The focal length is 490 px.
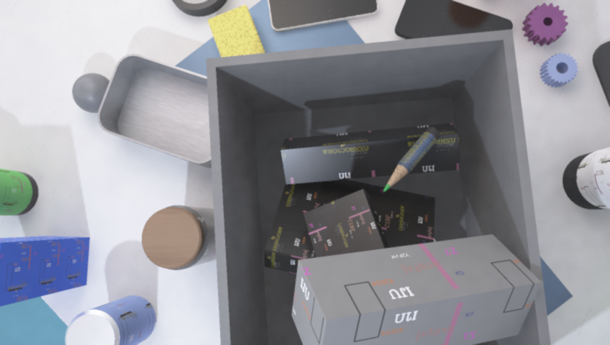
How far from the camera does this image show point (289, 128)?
69.5cm

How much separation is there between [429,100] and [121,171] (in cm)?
45.5

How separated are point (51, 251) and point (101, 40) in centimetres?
32.2

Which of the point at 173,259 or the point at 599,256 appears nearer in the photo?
the point at 173,259

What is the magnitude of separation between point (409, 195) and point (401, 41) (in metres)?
0.20

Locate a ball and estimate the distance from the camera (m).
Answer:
(90,91), 0.668 m

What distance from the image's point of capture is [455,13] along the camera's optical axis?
0.69 metres

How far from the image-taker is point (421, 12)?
27.29 inches

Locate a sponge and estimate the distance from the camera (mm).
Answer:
(236, 33), 679 mm

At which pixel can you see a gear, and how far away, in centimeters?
[544, 24], 68.6 centimeters

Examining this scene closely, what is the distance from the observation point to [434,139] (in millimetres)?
522

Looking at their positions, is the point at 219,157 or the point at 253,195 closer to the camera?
the point at 219,157

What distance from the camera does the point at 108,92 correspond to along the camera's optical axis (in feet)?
2.19

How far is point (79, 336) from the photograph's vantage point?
1.860ft

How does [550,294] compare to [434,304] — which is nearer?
[434,304]

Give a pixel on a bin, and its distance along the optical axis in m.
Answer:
(158, 108), 0.712 m

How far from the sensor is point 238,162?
561mm

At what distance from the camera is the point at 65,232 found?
0.71 meters

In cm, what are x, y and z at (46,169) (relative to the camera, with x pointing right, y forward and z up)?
(-38.2, 71.9, 0.5)

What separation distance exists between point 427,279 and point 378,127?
1.015ft

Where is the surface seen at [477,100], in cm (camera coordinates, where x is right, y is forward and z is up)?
(20.0, 56.6, 8.4)
